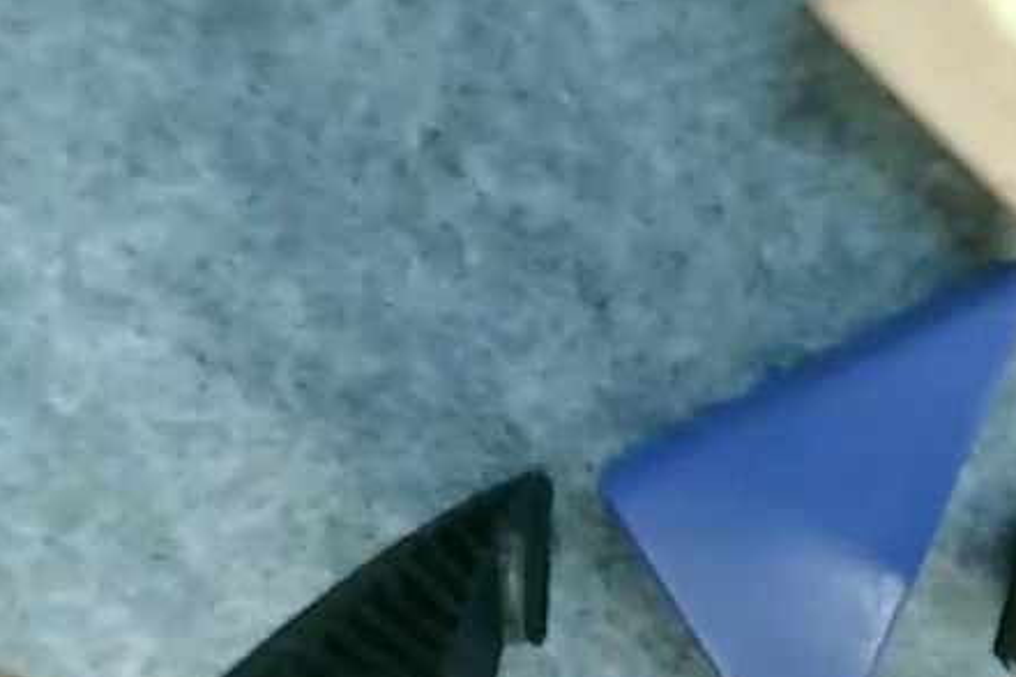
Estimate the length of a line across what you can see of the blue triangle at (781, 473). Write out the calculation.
Actual size ≈ 2.8 cm
Edge pixels: (675, 428), (929, 538)
Size in pixels = sqrt((929 - 675)^2 + (538 - 428)^2) = 277 px
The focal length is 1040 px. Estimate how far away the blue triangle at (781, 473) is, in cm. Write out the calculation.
Depth = focal length * actual size / size in pixels = 1040 * 2.8 / 277 = 10.5 cm
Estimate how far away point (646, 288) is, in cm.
10.8
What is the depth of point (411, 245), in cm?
10.7
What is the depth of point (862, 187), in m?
0.103
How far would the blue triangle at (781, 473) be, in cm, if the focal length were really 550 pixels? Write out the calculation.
Depth = focal length * actual size / size in pixels = 550 * 2.8 / 277 = 5.6 cm
